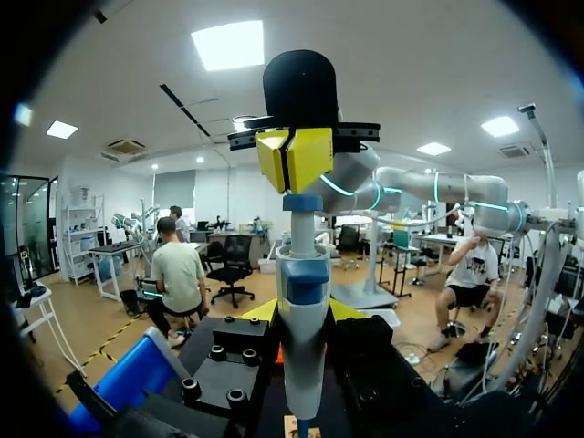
the surface at (x=144, y=265) depth	2.07 metres
the surface at (x=431, y=91) camera distance	1.45 metres
the surface at (x=419, y=292) compared to the surface at (x=447, y=321), nearer	The surface at (x=447, y=321)
the surface at (x=422, y=256) depth from viewpoint	3.47 metres
the surface at (x=168, y=280) camera range	1.27 metres
the surface at (x=134, y=224) depth	1.88 metres
measured distance the surface at (x=447, y=321) to the surface at (x=419, y=292)	1.39 metres
